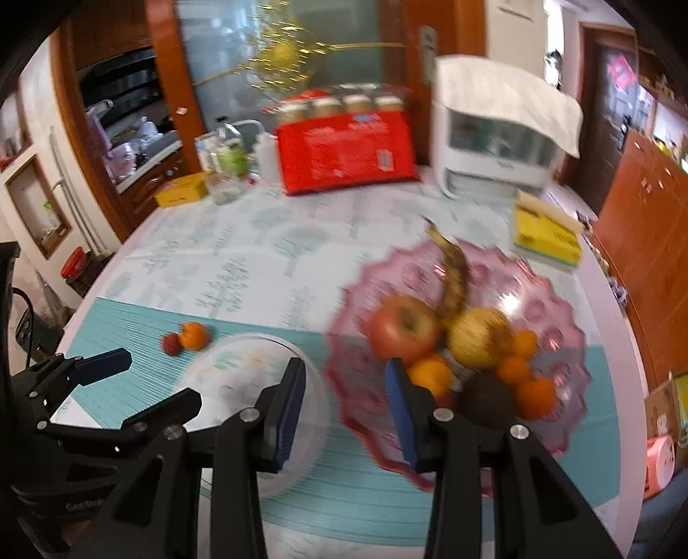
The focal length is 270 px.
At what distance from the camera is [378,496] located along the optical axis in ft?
0.630

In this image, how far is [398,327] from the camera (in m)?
0.213

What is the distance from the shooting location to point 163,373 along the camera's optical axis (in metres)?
0.289

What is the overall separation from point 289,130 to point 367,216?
9.32 inches

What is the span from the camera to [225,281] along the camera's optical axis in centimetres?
38.9

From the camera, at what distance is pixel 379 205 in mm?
480

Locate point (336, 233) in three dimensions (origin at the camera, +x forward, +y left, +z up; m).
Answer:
(0.434, 0.015, 0.104)

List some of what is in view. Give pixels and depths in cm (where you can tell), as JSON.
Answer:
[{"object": "apple", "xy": [404, 329], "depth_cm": 21.2}, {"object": "pink glass fruit plate", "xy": [555, 297]}]

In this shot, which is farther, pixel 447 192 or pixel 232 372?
pixel 447 192

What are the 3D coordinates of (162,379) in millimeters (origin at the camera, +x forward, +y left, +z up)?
(283, 249, -114)

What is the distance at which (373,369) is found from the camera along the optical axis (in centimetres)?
24.3

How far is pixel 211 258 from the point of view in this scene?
43.1 centimetres

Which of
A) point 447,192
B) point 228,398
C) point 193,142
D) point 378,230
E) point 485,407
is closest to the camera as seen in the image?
point 485,407

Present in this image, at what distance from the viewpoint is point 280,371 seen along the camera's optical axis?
286 mm

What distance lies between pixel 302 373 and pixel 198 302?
1.083 ft

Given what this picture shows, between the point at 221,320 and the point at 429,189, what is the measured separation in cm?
47.3

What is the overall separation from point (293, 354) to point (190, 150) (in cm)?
79.3

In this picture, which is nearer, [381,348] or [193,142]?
[381,348]
